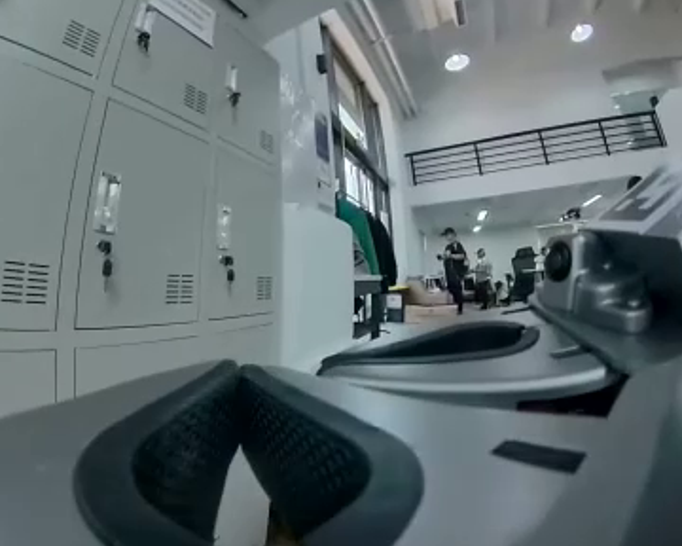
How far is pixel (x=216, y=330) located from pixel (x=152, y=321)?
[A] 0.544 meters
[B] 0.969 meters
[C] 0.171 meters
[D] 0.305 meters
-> [C] 0.171 meters
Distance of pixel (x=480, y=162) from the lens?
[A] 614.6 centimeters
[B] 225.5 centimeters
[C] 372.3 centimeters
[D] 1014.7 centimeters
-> [A] 614.6 centimeters
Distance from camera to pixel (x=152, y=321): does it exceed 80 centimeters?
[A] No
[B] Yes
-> [A] No
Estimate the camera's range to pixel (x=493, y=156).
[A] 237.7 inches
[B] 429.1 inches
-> [A] 237.7 inches
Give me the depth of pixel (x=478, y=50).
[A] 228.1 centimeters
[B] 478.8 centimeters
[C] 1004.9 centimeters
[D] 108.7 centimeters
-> [B] 478.8 centimeters
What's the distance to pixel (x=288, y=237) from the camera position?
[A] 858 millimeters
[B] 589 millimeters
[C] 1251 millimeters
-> [A] 858 millimeters
